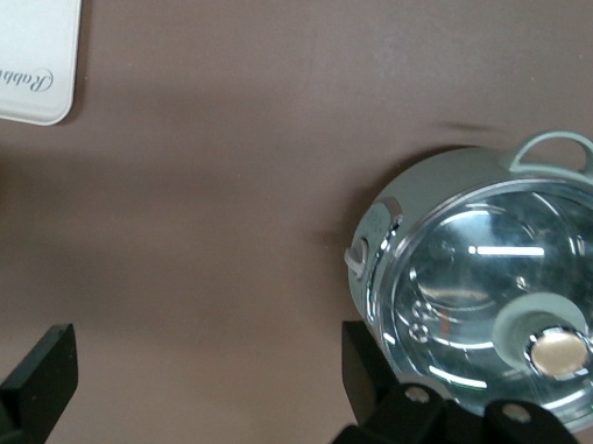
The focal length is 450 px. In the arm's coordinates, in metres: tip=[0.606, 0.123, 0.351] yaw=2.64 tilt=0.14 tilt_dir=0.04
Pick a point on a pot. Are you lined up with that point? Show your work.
Pot: pixel (478, 254)
Where the gripper would land: (263, 161)
Error right in the picture ≈ 0.219 m
Error up in the picture ≈ -0.086 m
Picture right, in the arm's axes = (cos(yaw), sin(yaw)) = (cos(2.64), sin(2.64)) = (-0.877, 0.481)
Picture up, in the arm's axes = (-sin(yaw), cos(yaw)) = (-0.481, -0.877)
Move = error right × picture right + error up × picture up = 0.219 × (-0.877, 0.481) + (-0.086) × (-0.481, -0.877) = (-0.151, 0.181) m
Target = tip + move = (0.606, 0.123) + (-0.151, 0.181) = (0.455, 0.304) m
Length of the move = √((-0.151)² + 0.181²) = 0.236 m
Lined up (within 0.02 m)? 0.236 ≥ 0.02, so no
